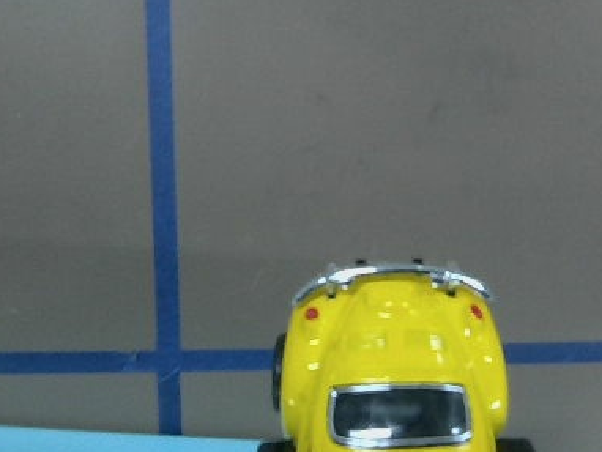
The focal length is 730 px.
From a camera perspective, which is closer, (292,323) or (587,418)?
(292,323)

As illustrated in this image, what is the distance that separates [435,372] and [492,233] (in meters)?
0.181

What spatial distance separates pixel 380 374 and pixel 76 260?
0.205 metres

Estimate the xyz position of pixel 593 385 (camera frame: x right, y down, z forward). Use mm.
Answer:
(133, 73, 325)

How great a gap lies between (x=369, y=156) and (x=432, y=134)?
0.094 ft

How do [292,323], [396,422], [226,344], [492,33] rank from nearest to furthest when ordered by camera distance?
1. [396,422]
2. [292,323]
3. [492,33]
4. [226,344]

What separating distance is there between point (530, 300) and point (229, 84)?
0.162 meters

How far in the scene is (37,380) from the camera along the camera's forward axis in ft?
1.066

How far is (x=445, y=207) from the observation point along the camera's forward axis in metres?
0.313

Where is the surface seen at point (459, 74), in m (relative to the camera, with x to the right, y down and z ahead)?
(0.067, -0.064, 0.305)

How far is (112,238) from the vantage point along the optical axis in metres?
0.315

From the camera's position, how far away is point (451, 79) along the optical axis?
1.000 ft

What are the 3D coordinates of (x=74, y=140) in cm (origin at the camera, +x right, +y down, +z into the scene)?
(-9.4, -3.6, 30.9)

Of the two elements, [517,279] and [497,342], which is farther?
[517,279]

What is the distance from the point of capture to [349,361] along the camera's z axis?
0.148 meters

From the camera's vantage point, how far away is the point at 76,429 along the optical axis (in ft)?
1.077

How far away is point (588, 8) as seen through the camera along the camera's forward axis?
0.986 ft

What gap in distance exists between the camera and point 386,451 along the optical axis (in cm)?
13.9

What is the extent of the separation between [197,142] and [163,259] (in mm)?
52

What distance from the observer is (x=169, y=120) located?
30.8cm

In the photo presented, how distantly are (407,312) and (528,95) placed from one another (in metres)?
0.184

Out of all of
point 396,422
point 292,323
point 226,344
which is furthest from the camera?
point 226,344

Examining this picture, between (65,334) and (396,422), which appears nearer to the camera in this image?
(396,422)
